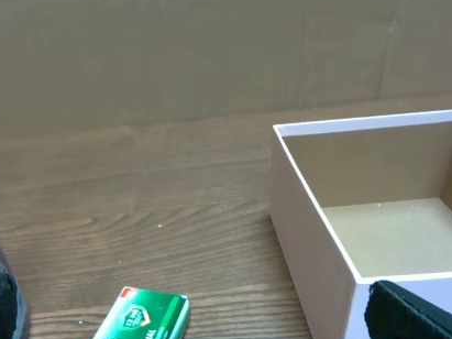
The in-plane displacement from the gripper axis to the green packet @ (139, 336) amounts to 37 millimeters to the left and 136 millimeters down.
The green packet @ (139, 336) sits 169 millimeters from the gripper's fingertips.
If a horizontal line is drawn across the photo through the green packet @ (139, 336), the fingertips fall above it.
